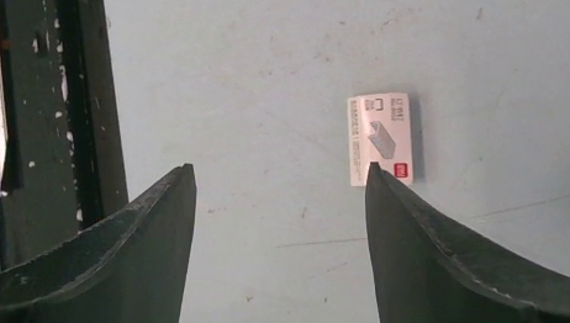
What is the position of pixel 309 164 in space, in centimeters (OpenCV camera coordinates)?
(1.5, 0.2, 33.7)

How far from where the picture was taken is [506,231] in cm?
31.7

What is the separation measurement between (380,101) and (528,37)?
0.329ft

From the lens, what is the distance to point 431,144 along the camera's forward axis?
12.79 inches

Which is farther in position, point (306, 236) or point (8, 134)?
point (8, 134)

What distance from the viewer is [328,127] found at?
1.100 ft

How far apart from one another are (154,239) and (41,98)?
30.4 centimetres

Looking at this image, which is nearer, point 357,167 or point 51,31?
point 357,167

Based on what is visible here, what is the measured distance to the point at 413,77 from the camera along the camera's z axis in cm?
32.8

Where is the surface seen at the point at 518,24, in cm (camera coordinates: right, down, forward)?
(14.3, -8.4, 31.8)

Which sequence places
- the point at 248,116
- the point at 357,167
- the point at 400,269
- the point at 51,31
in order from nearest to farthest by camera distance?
1. the point at 400,269
2. the point at 357,167
3. the point at 248,116
4. the point at 51,31

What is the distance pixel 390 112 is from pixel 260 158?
0.087 meters

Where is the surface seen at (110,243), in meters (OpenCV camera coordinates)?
(-0.030, 0.014, 0.092)

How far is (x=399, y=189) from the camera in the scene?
12.1 centimetres

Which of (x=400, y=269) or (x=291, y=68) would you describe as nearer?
(x=400, y=269)

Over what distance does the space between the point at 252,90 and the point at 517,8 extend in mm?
172

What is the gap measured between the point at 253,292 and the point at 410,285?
0.819 feet

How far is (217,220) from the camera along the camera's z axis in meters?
0.345

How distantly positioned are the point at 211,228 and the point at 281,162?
6.2 cm

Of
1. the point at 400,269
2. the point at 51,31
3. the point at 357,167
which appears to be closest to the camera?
the point at 400,269

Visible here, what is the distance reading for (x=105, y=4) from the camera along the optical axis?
0.362 meters

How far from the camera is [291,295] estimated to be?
336 millimetres

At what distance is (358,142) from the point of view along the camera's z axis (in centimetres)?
32.0
